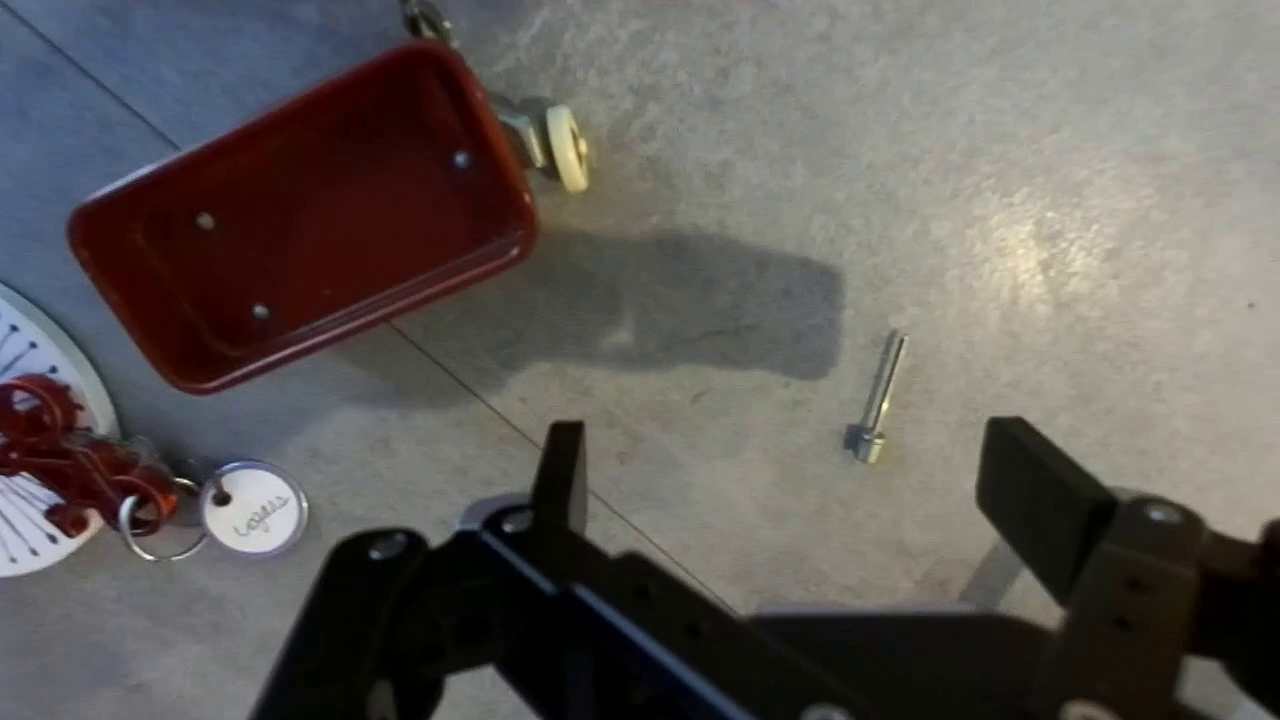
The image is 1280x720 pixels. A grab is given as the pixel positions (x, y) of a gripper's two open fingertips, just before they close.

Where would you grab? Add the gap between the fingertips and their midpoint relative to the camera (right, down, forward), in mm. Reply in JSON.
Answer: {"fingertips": [[277, 76], [421, 341]], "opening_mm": 73, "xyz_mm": [-75, -38, 188]}

